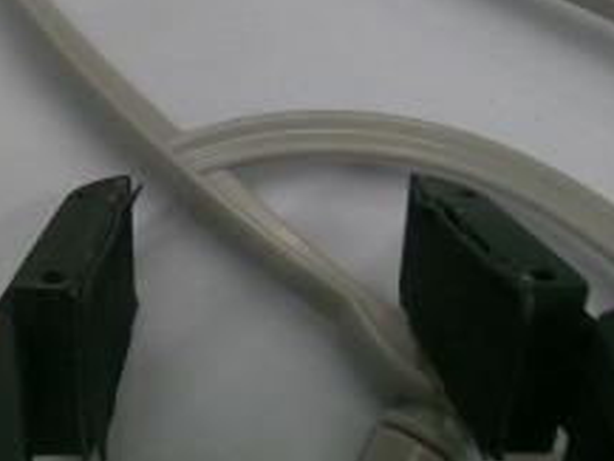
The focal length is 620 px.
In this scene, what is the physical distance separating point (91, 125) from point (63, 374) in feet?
0.212

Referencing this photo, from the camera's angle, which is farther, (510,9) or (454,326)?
(510,9)

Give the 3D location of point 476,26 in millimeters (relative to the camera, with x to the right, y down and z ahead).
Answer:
(38, -47, 145)

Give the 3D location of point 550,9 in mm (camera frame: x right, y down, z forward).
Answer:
(56, -52, 151)

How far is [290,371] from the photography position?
0.105 metres

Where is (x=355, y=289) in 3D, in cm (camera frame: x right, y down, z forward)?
(0.7, 1.0, 10.5)

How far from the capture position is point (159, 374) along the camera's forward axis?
0.100m

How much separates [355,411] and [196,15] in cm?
8.8

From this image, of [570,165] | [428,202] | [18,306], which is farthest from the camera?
[570,165]

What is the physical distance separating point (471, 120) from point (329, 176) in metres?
0.035

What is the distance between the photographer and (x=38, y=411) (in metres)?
0.066

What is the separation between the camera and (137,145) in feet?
0.369

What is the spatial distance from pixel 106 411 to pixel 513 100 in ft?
0.346

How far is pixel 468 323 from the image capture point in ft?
0.260

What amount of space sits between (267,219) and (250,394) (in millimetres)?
30

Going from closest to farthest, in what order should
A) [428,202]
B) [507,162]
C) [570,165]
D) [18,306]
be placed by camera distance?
[18,306]
[428,202]
[507,162]
[570,165]

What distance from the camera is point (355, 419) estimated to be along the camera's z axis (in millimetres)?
103

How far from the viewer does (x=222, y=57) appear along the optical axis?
0.424 feet

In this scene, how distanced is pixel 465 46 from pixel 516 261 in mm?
83

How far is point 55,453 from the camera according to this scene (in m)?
0.069

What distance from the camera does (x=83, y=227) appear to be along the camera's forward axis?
77mm

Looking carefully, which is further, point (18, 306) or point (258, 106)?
point (258, 106)

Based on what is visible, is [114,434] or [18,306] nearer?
[18,306]
